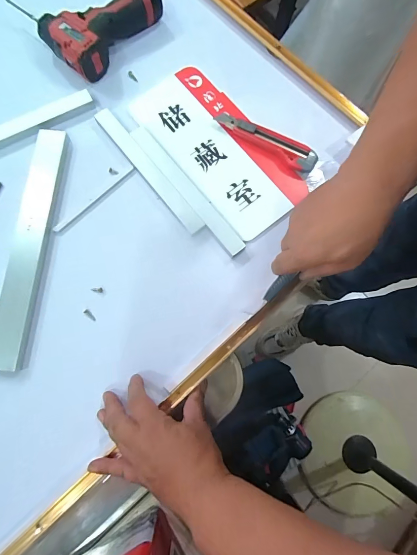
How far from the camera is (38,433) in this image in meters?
0.389

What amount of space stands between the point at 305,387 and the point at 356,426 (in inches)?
8.77

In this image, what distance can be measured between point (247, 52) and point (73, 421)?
2.058 ft

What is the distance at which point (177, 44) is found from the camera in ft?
1.698

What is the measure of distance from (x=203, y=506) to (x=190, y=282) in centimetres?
25.3

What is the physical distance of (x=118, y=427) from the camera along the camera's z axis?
346mm

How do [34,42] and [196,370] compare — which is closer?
[196,370]

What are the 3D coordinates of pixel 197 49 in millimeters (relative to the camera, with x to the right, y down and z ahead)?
(-20, -397, 518)

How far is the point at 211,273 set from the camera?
42.9 centimetres

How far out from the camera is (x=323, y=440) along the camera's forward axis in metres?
1.091

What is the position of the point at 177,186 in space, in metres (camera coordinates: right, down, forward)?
(-0.047, -0.137, 0.450)

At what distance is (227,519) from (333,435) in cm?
102.6

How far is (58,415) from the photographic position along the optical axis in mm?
392

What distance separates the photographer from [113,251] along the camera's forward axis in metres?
0.433

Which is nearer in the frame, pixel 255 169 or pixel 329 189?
pixel 329 189

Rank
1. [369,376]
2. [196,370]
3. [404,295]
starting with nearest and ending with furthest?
[196,370] < [404,295] < [369,376]

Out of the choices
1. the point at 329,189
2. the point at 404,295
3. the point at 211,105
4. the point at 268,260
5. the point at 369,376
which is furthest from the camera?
the point at 369,376

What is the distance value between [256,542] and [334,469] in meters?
1.071

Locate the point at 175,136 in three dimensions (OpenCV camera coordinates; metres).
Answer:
(-0.052, -0.223, 0.472)

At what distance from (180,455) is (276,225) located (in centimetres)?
31.5

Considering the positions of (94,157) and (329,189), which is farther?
(94,157)

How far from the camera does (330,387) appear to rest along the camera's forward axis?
1155 mm

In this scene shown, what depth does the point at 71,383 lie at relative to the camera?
397 millimetres
